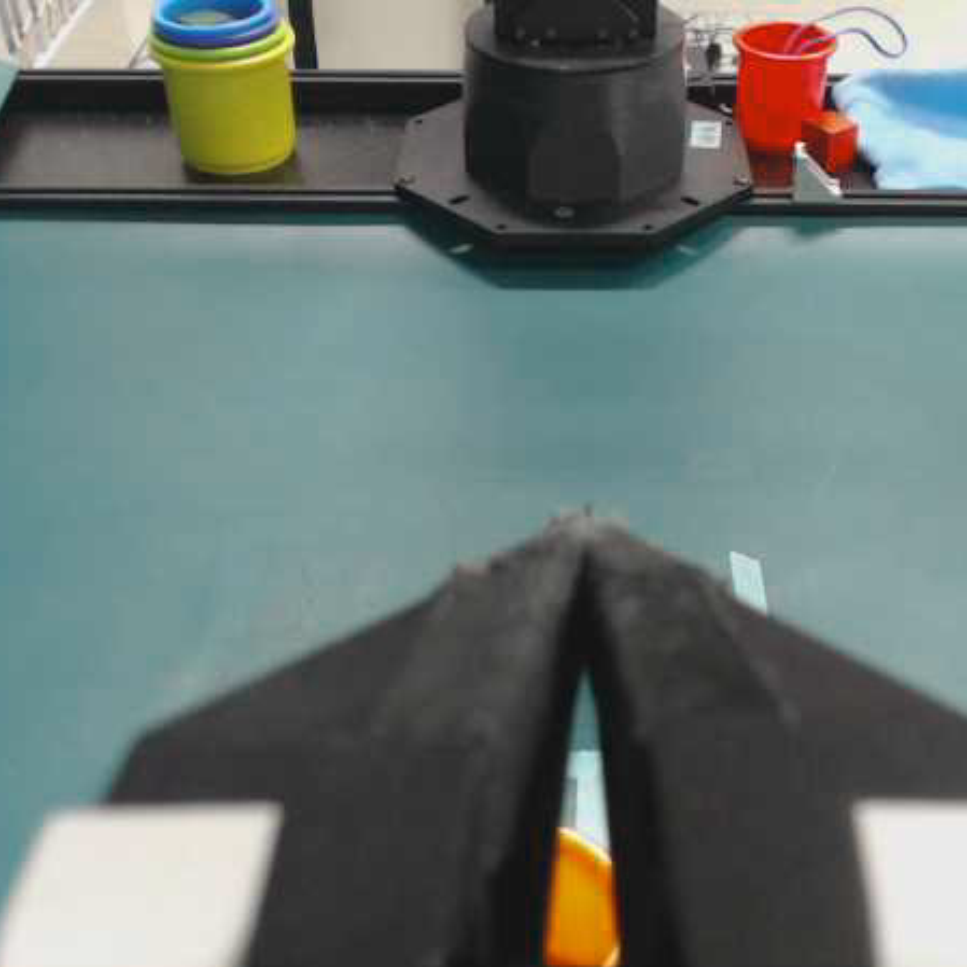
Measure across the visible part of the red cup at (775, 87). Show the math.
Physical size ≈ 4.7 cm
Opposite edges: (737, 87), (823, 87)
Size in pixels = 823 - 737 = 86 px
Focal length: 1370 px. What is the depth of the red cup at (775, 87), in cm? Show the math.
Distance = focal length * physical size / size in pixels = 1370 * 4.7 / 86 = 74.9 cm
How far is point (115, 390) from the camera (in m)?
0.602
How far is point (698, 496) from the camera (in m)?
0.546
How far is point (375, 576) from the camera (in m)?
0.507
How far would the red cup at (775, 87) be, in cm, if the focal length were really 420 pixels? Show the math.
Distance = focal length * physical size / size in pixels = 420 * 4.7 / 86 = 23.0 cm
